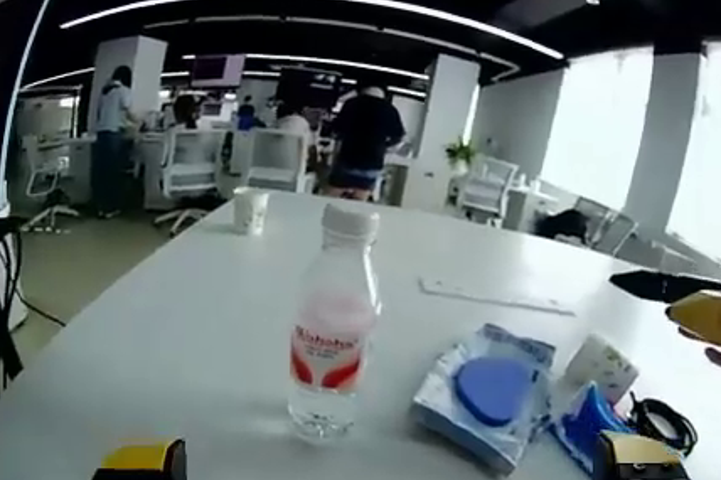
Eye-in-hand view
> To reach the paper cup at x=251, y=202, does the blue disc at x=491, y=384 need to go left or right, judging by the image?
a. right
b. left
b
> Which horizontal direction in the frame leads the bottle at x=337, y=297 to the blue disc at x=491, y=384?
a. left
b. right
b
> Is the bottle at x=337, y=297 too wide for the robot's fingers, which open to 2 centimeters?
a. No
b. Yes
b
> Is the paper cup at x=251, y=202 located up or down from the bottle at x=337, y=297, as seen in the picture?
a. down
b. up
b
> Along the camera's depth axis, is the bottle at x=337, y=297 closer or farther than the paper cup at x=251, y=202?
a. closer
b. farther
a
